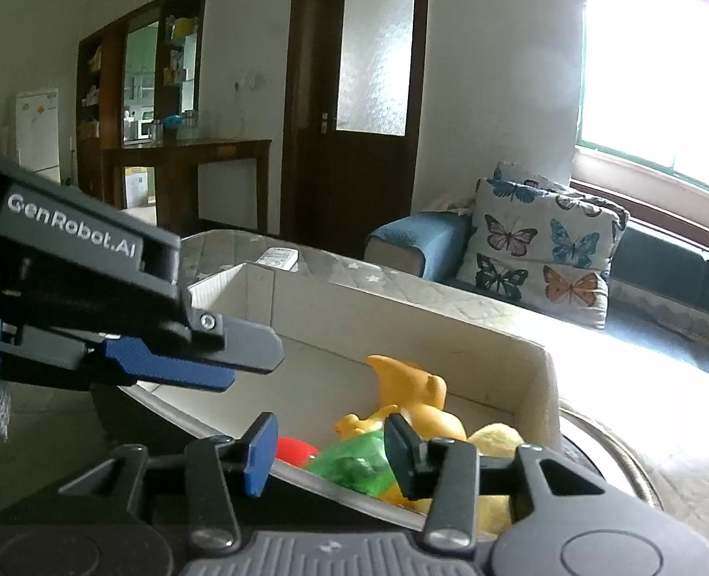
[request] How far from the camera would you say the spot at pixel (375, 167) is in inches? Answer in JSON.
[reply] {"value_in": 90.6}
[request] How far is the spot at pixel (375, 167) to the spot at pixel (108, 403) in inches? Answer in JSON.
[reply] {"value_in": 88.6}
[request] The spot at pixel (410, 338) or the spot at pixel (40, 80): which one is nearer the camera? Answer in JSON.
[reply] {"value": "spot at pixel (410, 338)"}
